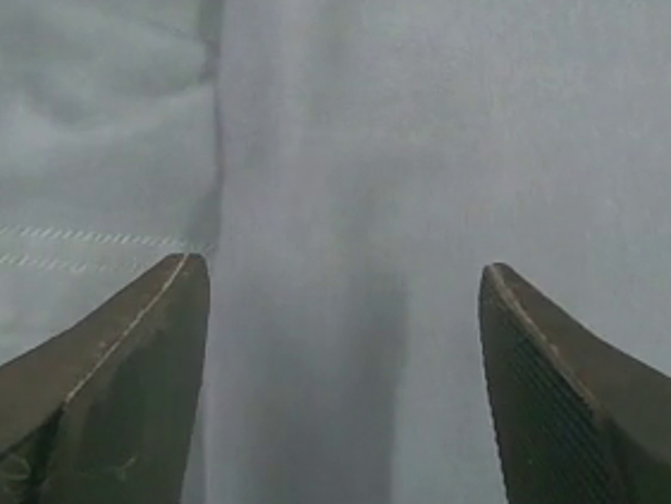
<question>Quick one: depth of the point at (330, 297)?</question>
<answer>Roughly 8.4 inches</answer>
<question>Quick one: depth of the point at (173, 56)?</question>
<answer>Roughly 8.1 inches</answer>
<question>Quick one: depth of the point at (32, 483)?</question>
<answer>Roughly 2.9 inches</answer>
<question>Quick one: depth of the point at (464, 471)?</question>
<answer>Roughly 8.5 inches</answer>
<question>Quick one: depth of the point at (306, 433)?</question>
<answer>Roughly 8.3 inches</answer>
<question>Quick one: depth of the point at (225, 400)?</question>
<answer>Roughly 8.2 inches</answer>
